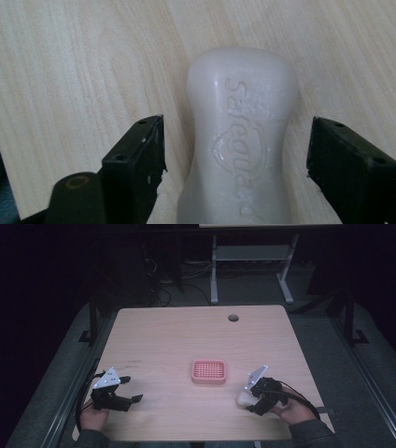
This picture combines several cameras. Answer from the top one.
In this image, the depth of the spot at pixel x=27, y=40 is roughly 13.8 cm.
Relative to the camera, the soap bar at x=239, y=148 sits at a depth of 10.3 cm.
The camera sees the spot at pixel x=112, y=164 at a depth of 6.6 cm.
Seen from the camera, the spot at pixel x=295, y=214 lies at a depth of 12.8 cm.
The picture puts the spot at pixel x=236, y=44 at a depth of 13.5 cm.
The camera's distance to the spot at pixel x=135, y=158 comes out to 6.9 cm.
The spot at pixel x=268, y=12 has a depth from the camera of 13.6 cm.
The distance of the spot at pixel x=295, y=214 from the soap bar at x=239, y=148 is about 5.7 cm.
